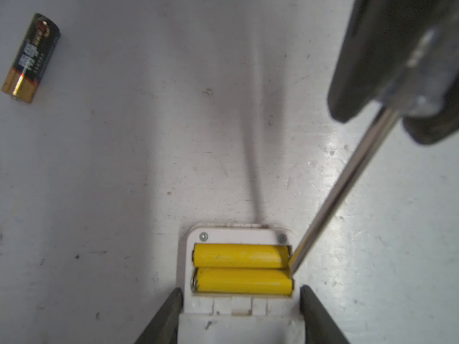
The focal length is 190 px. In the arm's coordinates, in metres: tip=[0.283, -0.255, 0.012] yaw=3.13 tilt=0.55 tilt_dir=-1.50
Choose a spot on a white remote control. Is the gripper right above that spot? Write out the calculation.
White remote control: at (239, 324)
Where the gripper would land: (231, 297)
Gap right in the image ≈ 0.004 m
Gap up in the image ≈ -0.004 m
Image right, in the arm's axes = (cos(yaw), sin(yaw)) = (cos(3.13), sin(3.13)) = (-1.000, 0.012)
Image up, in the arm's axes = (-sin(yaw), cos(yaw)) = (-0.012, -1.000)
Move = gap right · image right + gap up · image up = 0.004 · (-1.000, 0.012) + (-0.004) · (-0.012, -1.000) = (-0.004, 0.004) m
Goal = tip + move = (0.283, -0.255) + (-0.004, 0.004) = (0.279, -0.251) m
Length of the move = √((-0.004)² + 0.004²) = 0.006 m
Lined up (within 0.02 m)? 0.006 < 0.02, so yes
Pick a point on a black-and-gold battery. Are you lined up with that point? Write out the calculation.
Black-and-gold battery: at (31, 58)
Where the gripper would land: (231, 297)
Gap right in the image ≈ -0.104 m
Gap up in the image ≈ 0.114 m
Image right, in the arm's axes = (cos(yaw), sin(yaw)) = (cos(3.13), sin(3.13)) = (-1.000, 0.012)
Image up, in the arm's axes = (-sin(yaw), cos(yaw)) = (-0.012, -1.000)
Move = gap right · image right + gap up · image up = -0.104 · (-1.000, 0.012) + 0.114 · (-0.012, -1.000) = (0.103, -0.115) m
Goal = tip + move = (0.283, -0.255) + (0.103, -0.115) = (0.386, -0.370) m
Length of the move = √(0.103² + (-0.115)²) = 0.154 m
Lined up (within 0.02 m)? 0.154 ≥ 0.02, so no
